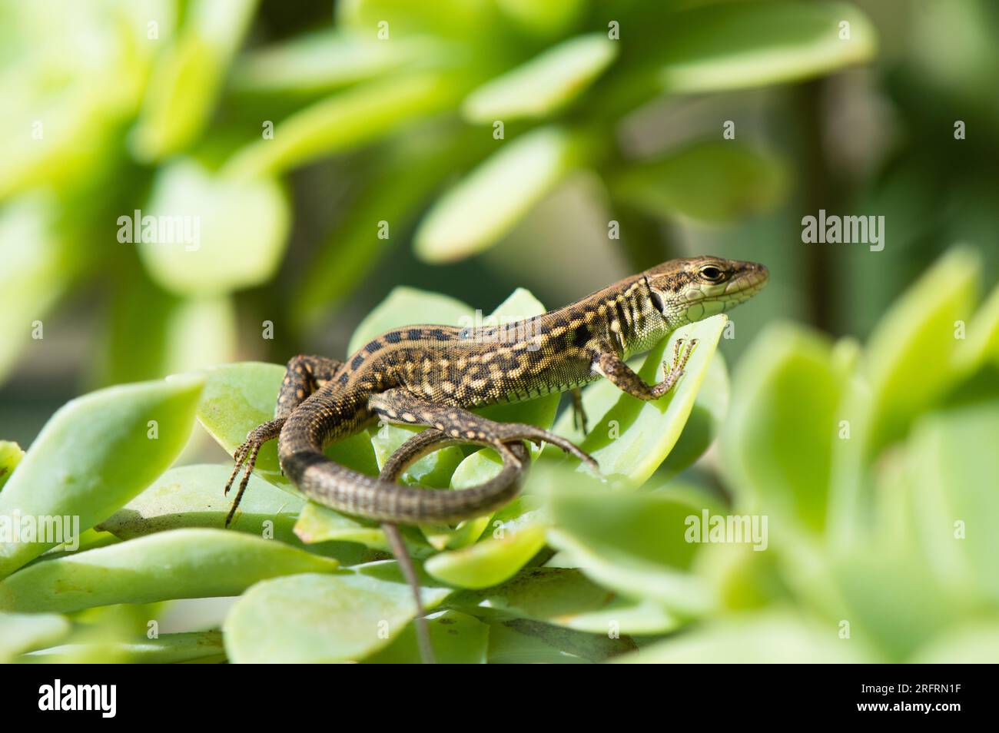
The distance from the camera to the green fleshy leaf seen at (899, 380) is 17.6 cm.
